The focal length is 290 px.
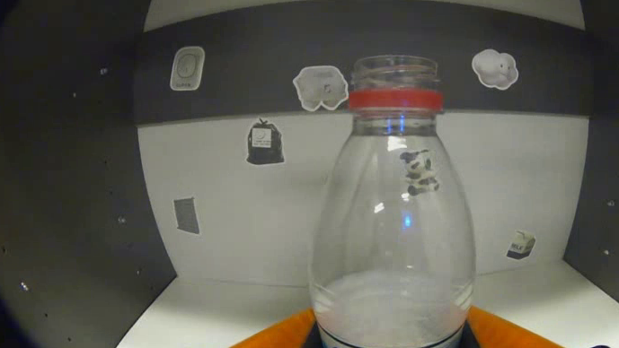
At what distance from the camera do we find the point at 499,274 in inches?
10.16

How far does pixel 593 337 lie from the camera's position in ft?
0.371

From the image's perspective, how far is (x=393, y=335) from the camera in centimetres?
8.0

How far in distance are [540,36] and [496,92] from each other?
0.090 meters

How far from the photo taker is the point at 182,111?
0.257 metres

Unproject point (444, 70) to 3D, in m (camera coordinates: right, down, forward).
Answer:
(0.111, -0.103, 0.212)

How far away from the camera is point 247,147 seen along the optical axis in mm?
262

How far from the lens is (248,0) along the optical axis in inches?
8.42

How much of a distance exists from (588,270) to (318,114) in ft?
1.154

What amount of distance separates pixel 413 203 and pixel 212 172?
234 mm

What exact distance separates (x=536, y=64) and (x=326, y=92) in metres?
0.205

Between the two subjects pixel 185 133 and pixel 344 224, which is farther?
pixel 185 133

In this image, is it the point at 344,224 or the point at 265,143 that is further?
the point at 265,143

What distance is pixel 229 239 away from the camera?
301 millimetres

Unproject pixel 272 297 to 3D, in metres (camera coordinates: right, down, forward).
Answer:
(-0.048, 0.150, 0.288)

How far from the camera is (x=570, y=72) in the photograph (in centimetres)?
18.2

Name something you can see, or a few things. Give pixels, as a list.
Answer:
- clear plastic bottle [393, 217]
